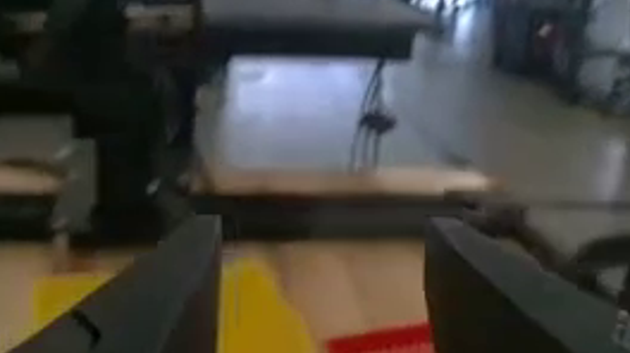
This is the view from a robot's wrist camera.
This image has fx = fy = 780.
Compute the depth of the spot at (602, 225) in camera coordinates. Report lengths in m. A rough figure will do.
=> About 3.00 m.
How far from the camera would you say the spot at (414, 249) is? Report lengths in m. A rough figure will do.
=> About 0.71 m.
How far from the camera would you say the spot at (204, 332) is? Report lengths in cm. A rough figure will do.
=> About 9 cm.
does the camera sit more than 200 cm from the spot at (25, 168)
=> No.
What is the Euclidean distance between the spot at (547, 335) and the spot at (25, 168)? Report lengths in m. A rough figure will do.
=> About 0.78 m.
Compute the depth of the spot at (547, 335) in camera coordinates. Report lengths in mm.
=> About 73 mm.
